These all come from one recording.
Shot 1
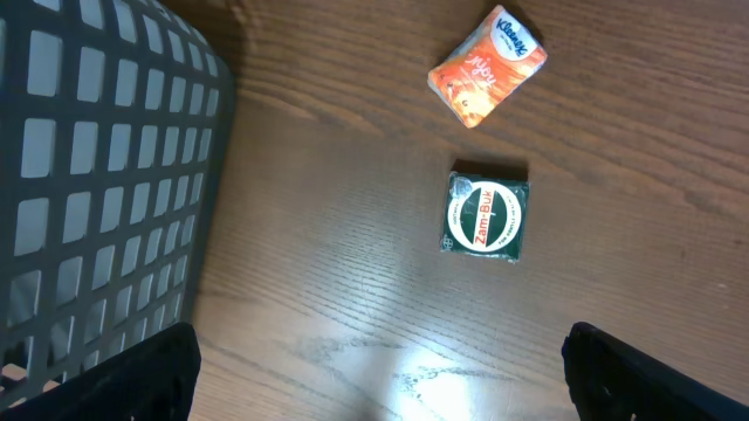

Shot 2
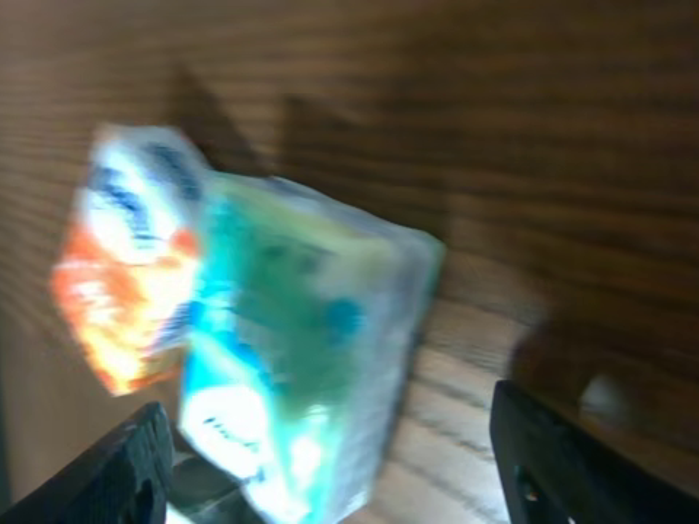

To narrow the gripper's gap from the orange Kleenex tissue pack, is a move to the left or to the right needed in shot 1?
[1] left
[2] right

[2]

